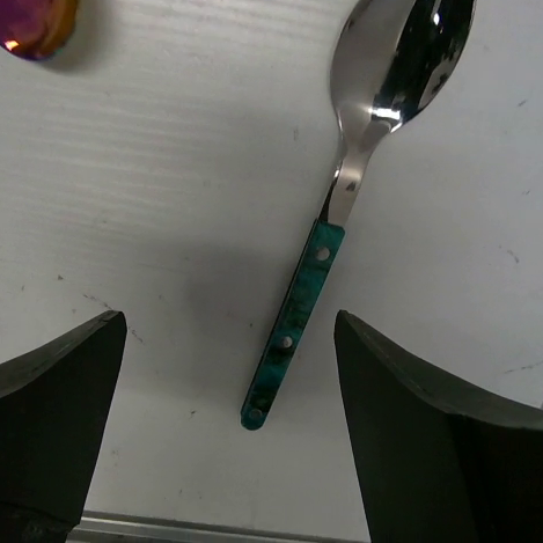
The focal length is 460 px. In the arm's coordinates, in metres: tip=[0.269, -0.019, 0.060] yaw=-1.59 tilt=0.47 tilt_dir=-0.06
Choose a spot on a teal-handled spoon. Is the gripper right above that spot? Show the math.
Teal-handled spoon: at (403, 38)
Going straight down, the gripper lands at: (231, 259)
Offset right in the image ~ 0.056 m
Offset up in the image ~ 0.086 m
Image right, in the arm's axes = (cos(yaw), sin(yaw)) = (cos(-1.59), sin(-1.59)) = (-0.019, -1.000)
Image up, in the arm's axes = (-sin(yaw), cos(yaw)) = (1.000, -0.019)
Move = offset right * image right + offset up * image up = 0.056 * (-0.019, -1.000) + 0.086 * (1.000, -0.019) = (0.085, -0.058) m
Target = tip + move = (0.269, -0.019) + (0.085, -0.058) = (0.354, -0.077) m
Distance to move = sqrt(0.085**2 + (-0.058)**2) = 0.103 m
Lined up (within 0.02 m)? 0.103 >= 0.02, so no
